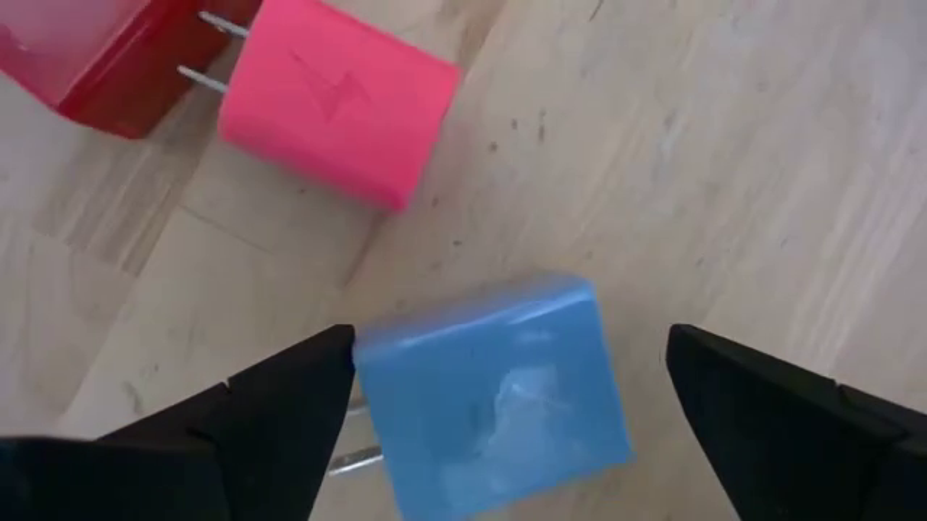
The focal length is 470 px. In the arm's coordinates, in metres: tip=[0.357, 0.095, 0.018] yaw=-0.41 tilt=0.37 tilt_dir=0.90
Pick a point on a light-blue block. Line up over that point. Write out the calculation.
Light-blue block: pixel (493, 394)
Going straight down, the gripper lands at: (511, 341)
Error right in the picture: about -0.006 m
Error up in the picture: about -0.009 m
Picture right, in the arm's axes = (cos(yaw), sin(yaw)) = (cos(-0.41), sin(-0.41)) = (0.917, -0.399)
Picture up, in the arm's axes = (-sin(yaw), cos(yaw)) = (0.399, 0.917)
Move = error right * picture right + error up * picture up = -0.006 * (0.917, -0.399) + (-0.009) * (0.399, 0.917) = (-0.009, -0.006) m
Target = tip + move = (0.357, 0.095) + (-0.009, -0.006) = (0.348, 0.089) m
Length of the move = sqrt((-0.009)^2 + (-0.006)^2) = 0.011 m
Lined up before moving (within 0.02 m)? 0.011 < 0.02, so yes
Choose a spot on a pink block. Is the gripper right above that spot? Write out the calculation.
Pink block: pixel (339, 99)
Going straight down, the gripper lands at: (511, 341)
Error right in the picture: about -0.036 m
Error up in the picture: about 0.049 m
Picture right, in the arm's axes = (cos(yaw), sin(yaw)) = (cos(-0.41), sin(-0.41)) = (0.917, -0.399)
Picture up, in the arm's axes = (-sin(yaw), cos(yaw)) = (0.399, 0.917)
Move = error right * picture right + error up * picture up = -0.036 * (0.917, -0.399) + 0.049 * (0.399, 0.917) = (-0.013, 0.059) m
Target = tip + move = (0.357, 0.095) + (-0.013, 0.059) = (0.344, 0.154) m
Length of the move = sqrt((-0.013)^2 + 0.059^2) = 0.060 m
Lined up (within 0.02 m)? 0.060 >= 0.02, so no
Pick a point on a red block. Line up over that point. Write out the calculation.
Red block: pixel (78, 58)
Going straight down, the gripper lands at: (511, 341)
Error right in the picture: about -0.084 m
Error up in the picture: about 0.055 m
Picture right, in the arm's axes = (cos(yaw), sin(yaw)) = (cos(-0.41), sin(-0.41)) = (0.917, -0.399)
Picture up, in the arm's axes = (-sin(yaw), cos(yaw)) = (0.399, 0.917)
Move = error right * picture right + error up * picture up = -0.084 * (0.917, -0.399) + 0.055 * (0.399, 0.917) = (-0.055, 0.084) m
Target = tip + move = (0.357, 0.095) + (-0.055, 0.084) = (0.302, 0.179) m
Length of the move = sqrt((-0.055)^2 + 0.084^2) = 0.100 m
Lined up before moving (within 0.02 m)? 0.100 >= 0.02, so no
